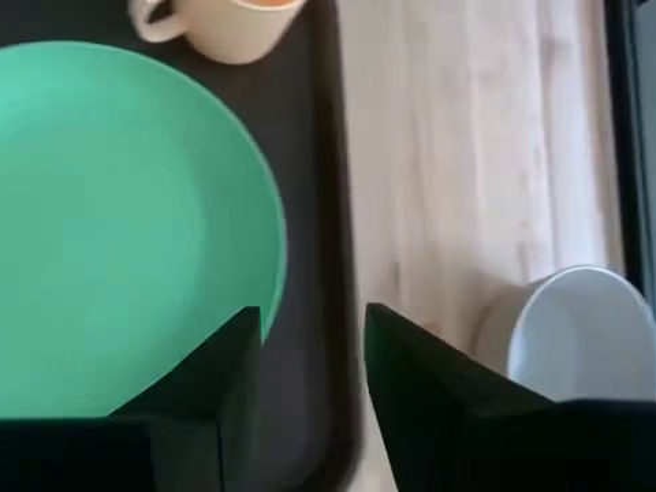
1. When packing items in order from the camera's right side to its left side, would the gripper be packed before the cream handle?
yes
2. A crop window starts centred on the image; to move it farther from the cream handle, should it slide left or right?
right
